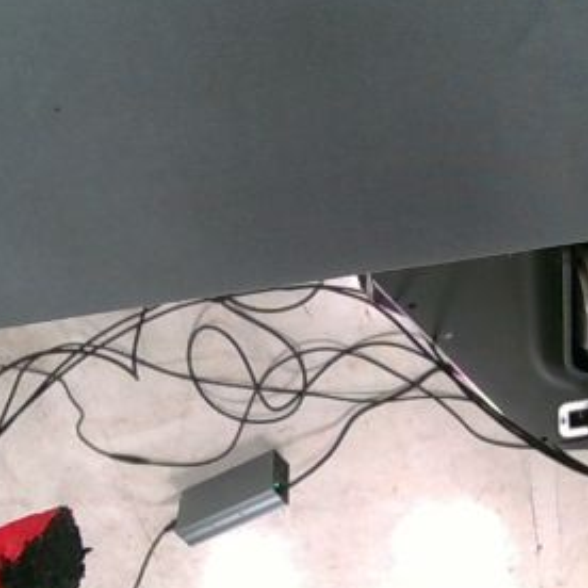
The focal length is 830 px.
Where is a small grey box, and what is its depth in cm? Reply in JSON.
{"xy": [241, 495], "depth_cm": 138.7}
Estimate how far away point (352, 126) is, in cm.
21.4
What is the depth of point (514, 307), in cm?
91.5
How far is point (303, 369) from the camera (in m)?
1.330
